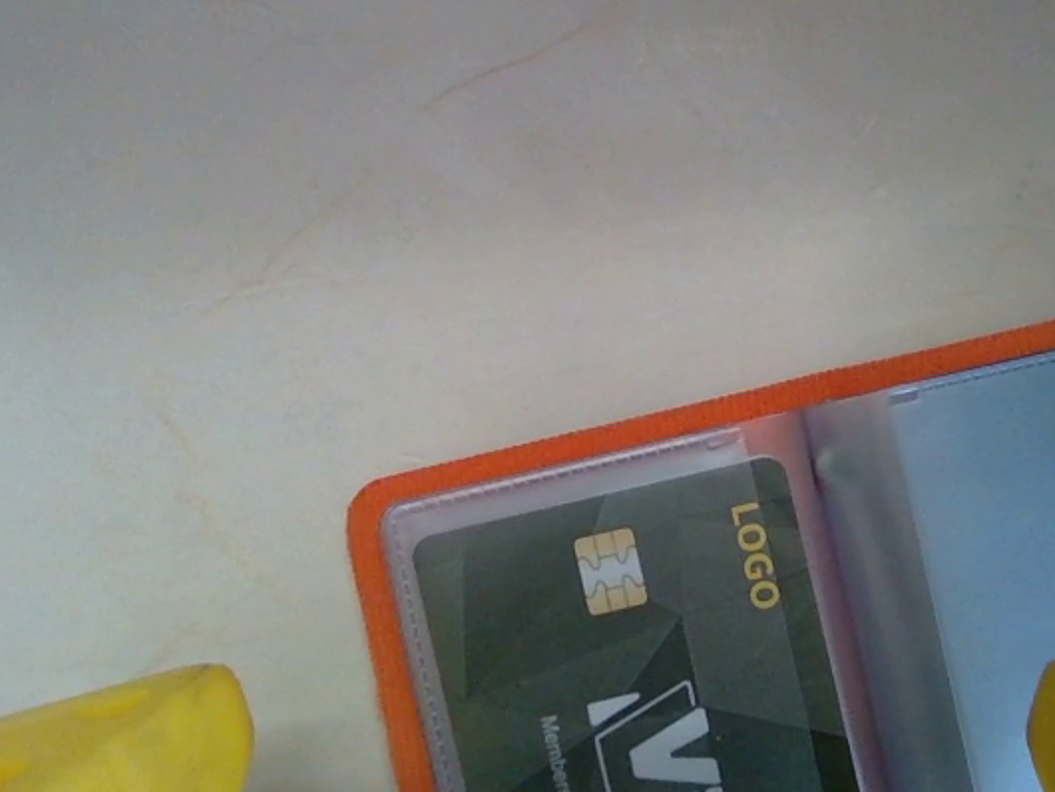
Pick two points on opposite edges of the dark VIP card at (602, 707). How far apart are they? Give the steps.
Real size ~ 6.0 cm
Edges: (433, 747), (828, 655)
Size in pixels = sqrt((828 - 433)**2 + (747 - 655)**2) = 406 px
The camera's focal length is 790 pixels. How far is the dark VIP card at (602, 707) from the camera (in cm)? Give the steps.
Distance = focal length * real size / size in pixels = 790 * 6.0 / 406 = 11.7 cm
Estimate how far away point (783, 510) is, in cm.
11.7
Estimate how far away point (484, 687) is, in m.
0.115
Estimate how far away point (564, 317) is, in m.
0.122
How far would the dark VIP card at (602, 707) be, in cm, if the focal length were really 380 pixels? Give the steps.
Distance = focal length * real size / size in pixels = 380 * 6.0 / 406 = 5.6 cm
